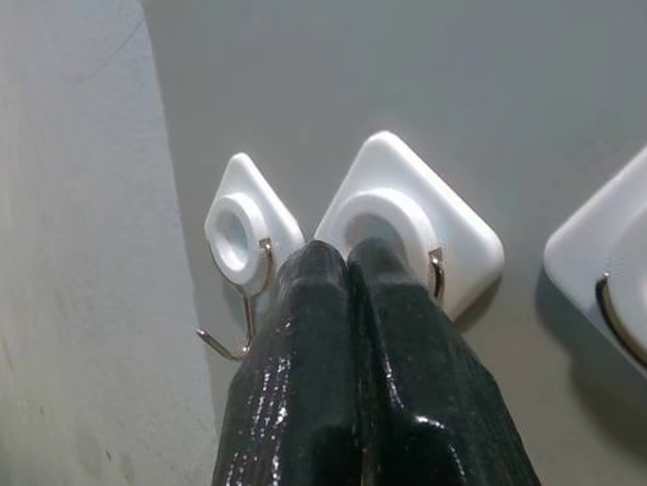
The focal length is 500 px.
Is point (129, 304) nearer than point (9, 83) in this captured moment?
Yes

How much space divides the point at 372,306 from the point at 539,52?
0.177 feet

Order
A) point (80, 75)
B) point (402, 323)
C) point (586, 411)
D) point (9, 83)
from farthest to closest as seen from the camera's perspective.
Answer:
point (9, 83)
point (80, 75)
point (586, 411)
point (402, 323)

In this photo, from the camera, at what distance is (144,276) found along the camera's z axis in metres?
0.24

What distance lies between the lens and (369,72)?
0.11m

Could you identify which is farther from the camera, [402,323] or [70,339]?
[70,339]

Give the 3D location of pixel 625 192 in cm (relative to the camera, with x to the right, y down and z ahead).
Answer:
(4.6, -0.8, 7.7)

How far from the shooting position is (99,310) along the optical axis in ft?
1.00

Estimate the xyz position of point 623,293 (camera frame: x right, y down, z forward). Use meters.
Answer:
(0.046, 0.008, 0.077)

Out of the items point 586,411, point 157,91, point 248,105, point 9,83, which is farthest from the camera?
point 9,83

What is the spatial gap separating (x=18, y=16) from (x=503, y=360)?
35.6 centimetres

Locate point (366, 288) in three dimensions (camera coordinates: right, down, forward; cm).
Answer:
(0.7, 0.8, 8.5)

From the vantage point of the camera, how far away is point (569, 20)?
0.274 feet

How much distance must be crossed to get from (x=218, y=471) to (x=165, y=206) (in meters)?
0.17

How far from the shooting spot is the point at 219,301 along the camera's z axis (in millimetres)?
189

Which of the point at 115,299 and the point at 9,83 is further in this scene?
the point at 9,83

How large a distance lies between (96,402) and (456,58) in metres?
0.35

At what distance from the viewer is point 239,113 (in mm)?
156

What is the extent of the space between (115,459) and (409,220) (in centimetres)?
32.9

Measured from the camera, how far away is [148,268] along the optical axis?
23.4 centimetres

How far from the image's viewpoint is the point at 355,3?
0.372 feet

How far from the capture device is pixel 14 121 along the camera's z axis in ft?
1.23
